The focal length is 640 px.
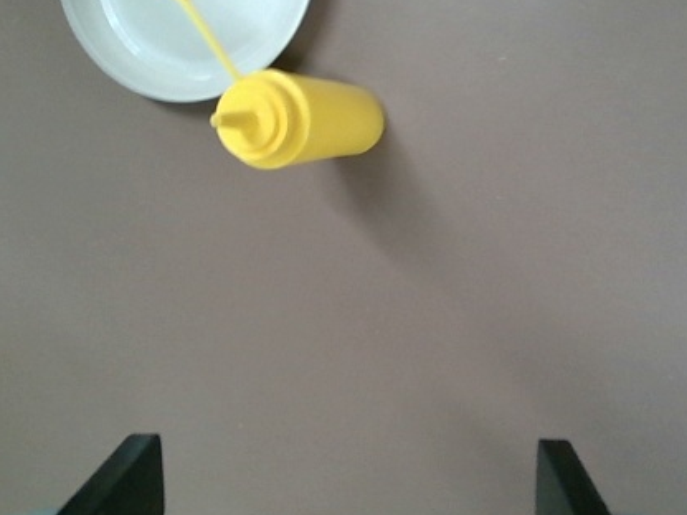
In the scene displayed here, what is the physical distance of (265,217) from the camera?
1.559 ft

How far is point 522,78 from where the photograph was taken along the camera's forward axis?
1.297 ft

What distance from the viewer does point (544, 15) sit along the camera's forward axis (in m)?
0.384

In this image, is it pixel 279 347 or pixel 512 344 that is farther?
pixel 279 347

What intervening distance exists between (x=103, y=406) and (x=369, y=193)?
297mm

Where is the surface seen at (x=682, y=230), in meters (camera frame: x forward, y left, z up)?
(0.382, -0.212, 0.017)

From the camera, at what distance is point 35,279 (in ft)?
1.817

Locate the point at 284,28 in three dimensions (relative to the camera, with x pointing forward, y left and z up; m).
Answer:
(0.421, 0.039, 0.152)

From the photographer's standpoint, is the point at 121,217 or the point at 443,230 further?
the point at 121,217

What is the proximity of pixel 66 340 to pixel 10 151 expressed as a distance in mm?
163

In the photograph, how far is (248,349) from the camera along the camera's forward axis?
1.645 feet

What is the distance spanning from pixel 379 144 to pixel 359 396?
186 millimetres

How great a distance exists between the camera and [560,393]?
1.405 feet

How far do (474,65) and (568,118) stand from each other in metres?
0.070

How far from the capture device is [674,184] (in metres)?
0.378

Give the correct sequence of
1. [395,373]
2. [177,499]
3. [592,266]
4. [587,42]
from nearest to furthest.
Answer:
[587,42] → [592,266] → [395,373] → [177,499]

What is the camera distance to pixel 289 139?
1.013 feet

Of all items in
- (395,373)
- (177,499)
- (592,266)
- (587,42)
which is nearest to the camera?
(587,42)

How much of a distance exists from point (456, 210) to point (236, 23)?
20.1 centimetres

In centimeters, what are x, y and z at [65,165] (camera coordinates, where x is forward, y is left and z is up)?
(52.4, 22.1, 7.4)

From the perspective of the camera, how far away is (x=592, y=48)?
14.91 inches

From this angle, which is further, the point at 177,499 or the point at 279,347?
the point at 177,499

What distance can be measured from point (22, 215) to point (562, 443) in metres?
0.517
